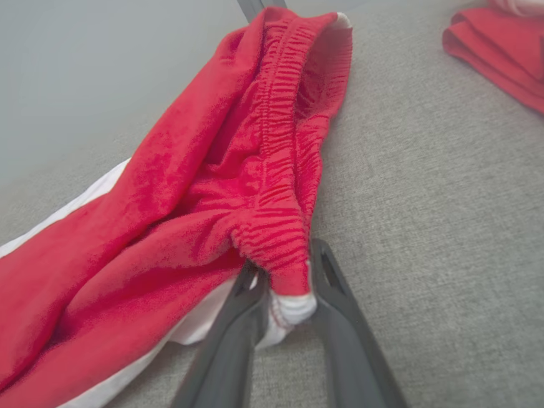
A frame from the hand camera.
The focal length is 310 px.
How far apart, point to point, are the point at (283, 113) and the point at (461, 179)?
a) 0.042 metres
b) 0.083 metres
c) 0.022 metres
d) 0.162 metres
b)
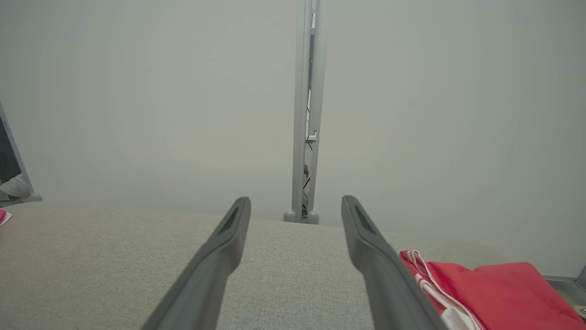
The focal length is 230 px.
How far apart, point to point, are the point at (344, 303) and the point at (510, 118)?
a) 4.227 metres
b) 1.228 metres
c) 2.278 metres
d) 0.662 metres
d)
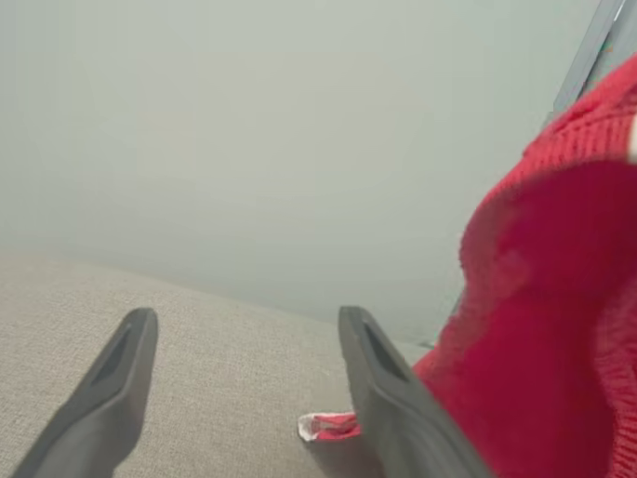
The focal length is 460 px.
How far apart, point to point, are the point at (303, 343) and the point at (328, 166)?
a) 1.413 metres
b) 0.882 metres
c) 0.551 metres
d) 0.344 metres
d)
